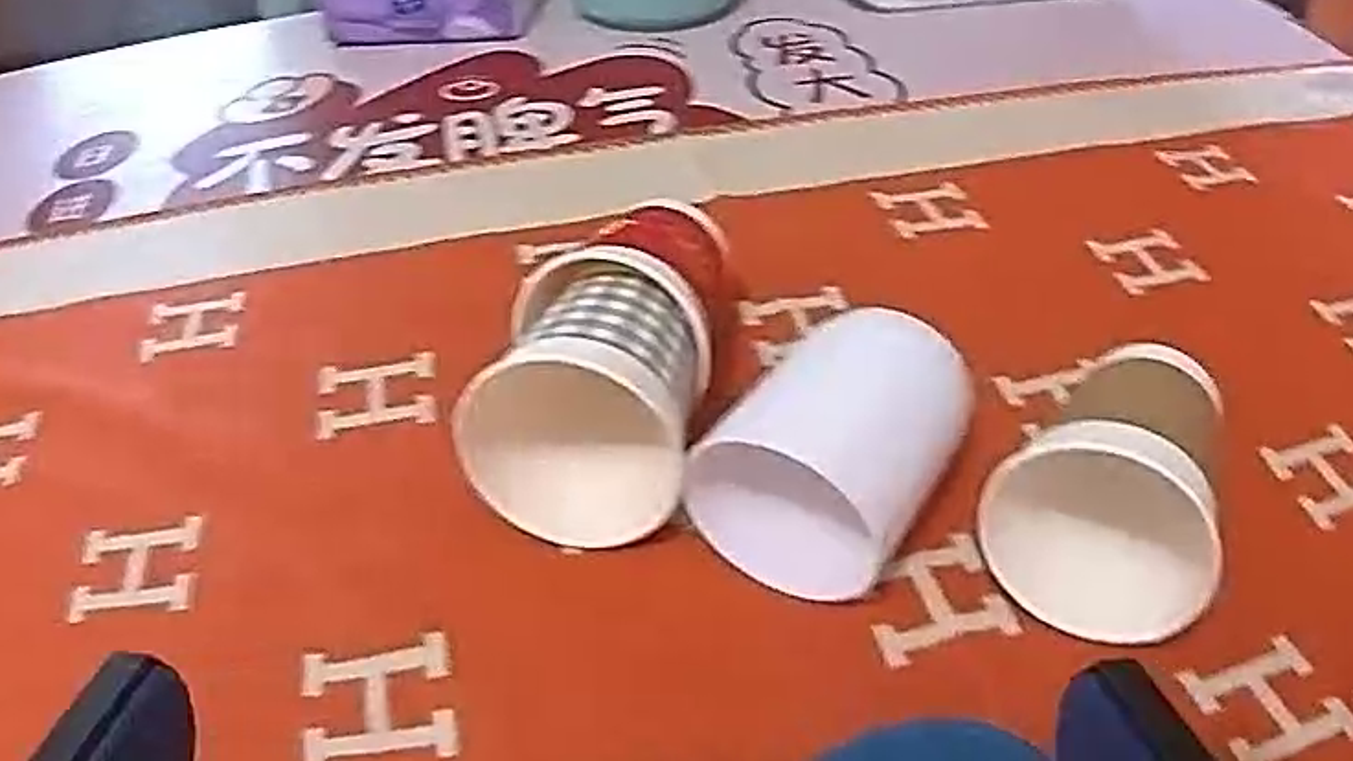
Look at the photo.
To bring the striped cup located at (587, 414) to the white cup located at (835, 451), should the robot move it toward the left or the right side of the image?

Right

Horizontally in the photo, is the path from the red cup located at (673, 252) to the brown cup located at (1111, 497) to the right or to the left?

Right

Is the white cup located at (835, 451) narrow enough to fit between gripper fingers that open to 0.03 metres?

No

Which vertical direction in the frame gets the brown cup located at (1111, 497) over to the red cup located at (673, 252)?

Up

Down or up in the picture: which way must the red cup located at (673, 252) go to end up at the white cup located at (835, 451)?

Down

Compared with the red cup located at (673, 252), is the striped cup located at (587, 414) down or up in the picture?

Down

